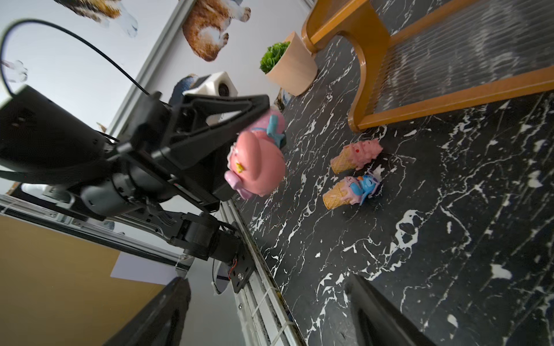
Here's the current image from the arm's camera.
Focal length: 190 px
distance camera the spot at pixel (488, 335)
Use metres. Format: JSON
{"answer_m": 0.142}
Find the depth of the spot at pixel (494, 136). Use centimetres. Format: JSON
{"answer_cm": 19.1}
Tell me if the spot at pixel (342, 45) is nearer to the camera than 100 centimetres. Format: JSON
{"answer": true}
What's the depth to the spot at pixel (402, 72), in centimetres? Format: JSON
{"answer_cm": 31.6}
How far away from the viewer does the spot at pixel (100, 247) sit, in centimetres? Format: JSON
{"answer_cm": 69.0}
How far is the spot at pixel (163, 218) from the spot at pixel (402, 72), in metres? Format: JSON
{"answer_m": 0.499}
